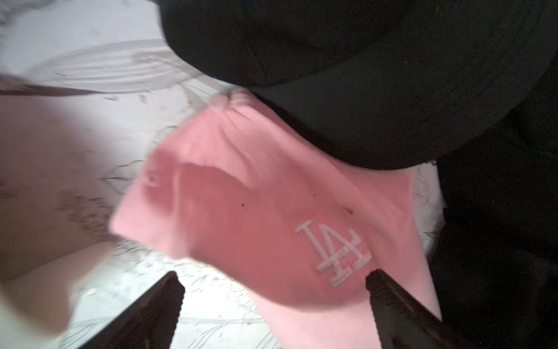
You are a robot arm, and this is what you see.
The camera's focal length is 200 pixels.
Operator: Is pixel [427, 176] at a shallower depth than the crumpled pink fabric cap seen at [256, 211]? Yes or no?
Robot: no
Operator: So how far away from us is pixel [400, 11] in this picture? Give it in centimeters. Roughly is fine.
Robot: The camera is 11 centimeters from pixel [400, 11].
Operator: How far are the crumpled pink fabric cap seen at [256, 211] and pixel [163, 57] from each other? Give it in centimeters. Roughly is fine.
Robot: ~13 centimeters
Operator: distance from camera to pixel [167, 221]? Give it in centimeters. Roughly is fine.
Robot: Looks like 11 centimeters.
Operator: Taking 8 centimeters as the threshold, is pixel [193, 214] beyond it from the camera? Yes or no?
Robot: yes
